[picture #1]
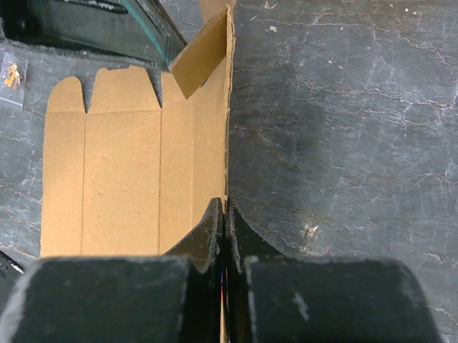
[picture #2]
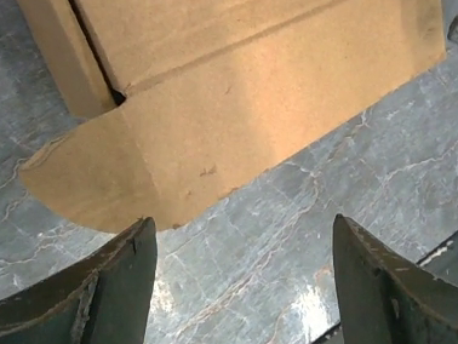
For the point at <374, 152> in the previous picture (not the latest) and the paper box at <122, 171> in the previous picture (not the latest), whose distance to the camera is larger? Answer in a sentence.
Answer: Of the point at <374, 152> in the previous picture (not the latest) and the paper box at <122, 171> in the previous picture (not the latest), the one farther from the camera is the paper box at <122, 171> in the previous picture (not the latest).
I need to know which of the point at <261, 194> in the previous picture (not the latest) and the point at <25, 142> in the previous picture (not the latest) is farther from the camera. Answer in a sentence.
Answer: Between the point at <25, 142> in the previous picture (not the latest) and the point at <261, 194> in the previous picture (not the latest), the one that lies farther from the camera is the point at <25, 142> in the previous picture (not the latest).
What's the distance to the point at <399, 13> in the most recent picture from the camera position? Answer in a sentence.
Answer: The point at <399, 13> in the most recent picture appears at a camera distance of 8.6 inches.
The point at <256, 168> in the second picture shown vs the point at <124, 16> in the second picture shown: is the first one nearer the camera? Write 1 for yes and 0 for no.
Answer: 0
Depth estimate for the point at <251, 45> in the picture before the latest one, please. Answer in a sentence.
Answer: Looking through the camera, the point at <251, 45> in the picture before the latest one is about 10.8 inches away.
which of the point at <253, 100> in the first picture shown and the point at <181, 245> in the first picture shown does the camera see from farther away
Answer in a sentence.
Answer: Seen from the camera, of the point at <253, 100> in the first picture shown and the point at <181, 245> in the first picture shown the further one is the point at <253, 100> in the first picture shown.
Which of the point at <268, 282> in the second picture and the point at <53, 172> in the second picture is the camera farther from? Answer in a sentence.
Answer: Of the pair the point at <268, 282> in the second picture and the point at <53, 172> in the second picture, the one farther out is the point at <268, 282> in the second picture.
